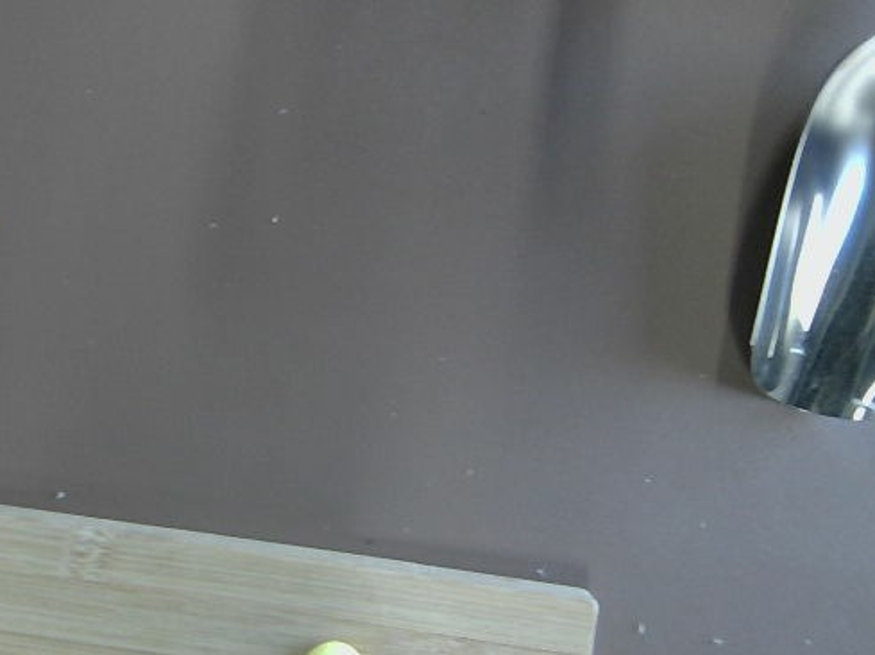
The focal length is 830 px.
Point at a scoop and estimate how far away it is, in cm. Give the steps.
Position in the image: (840, 342)
Endpoints: (839, 65), (839, 416)
Apparent size = 416 - 65 = 351 px
Physical size ~ 12.5 cm
Depth = focal length * physical size / apparent size = 830 * 12.5 / 351 = 29.6 cm
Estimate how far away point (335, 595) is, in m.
0.30
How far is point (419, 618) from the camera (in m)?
0.30
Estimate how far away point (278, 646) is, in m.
0.30
